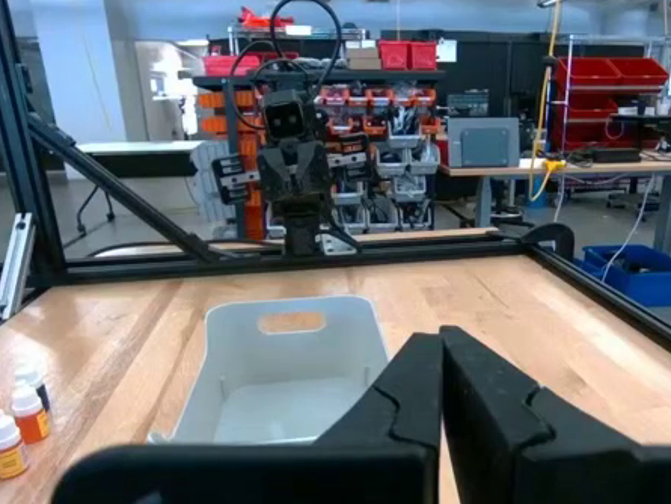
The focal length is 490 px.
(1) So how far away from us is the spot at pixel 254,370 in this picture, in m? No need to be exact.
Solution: The spot at pixel 254,370 sits about 0.44 metres away.
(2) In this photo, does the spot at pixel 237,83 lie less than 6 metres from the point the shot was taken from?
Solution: yep
